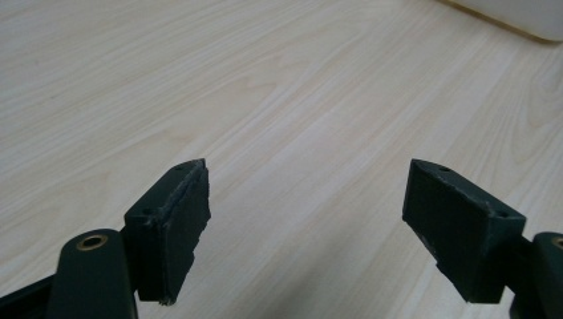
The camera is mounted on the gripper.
(1) Report the depth value at the point at 215,68.
Solution: 23.8cm
(2) Please determine how far apart the point at 337,141 and the point at 21,109 are.
Solution: 22.6cm
(3) how far is the point at 404,103 from the point at 121,162 in real life
Solution: 20.4cm
(4) The point at 21,109: more than 42cm from the lens or not?
Solution: no
(5) Guess how far the point at 391,118 is from the lens.
Solution: 21.0cm
(6) Work out how far the point at 391,118 is from the point at 215,68.
Solution: 14.5cm
(7) From the camera, how far is the point at 121,162?
Solution: 18.1cm
(8) What's the z-distance of the point at 24,223 from the camera?
Solution: 15.7cm
